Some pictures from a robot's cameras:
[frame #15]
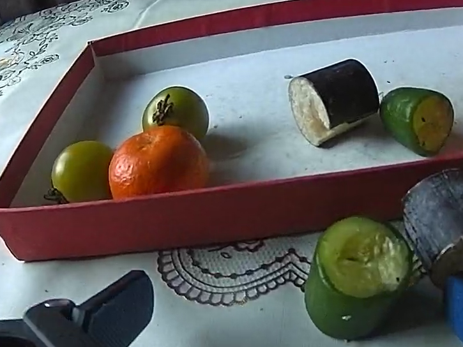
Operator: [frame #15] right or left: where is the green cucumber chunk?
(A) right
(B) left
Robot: A
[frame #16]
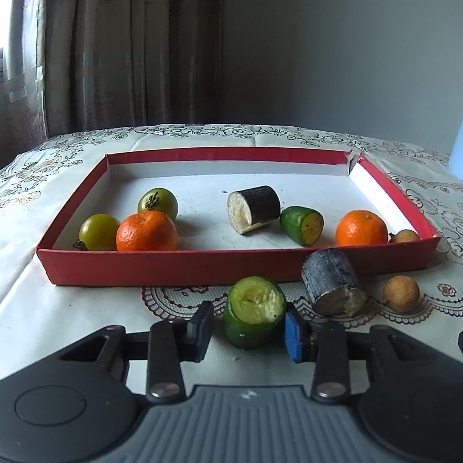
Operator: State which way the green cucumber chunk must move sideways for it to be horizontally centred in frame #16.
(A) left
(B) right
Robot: A
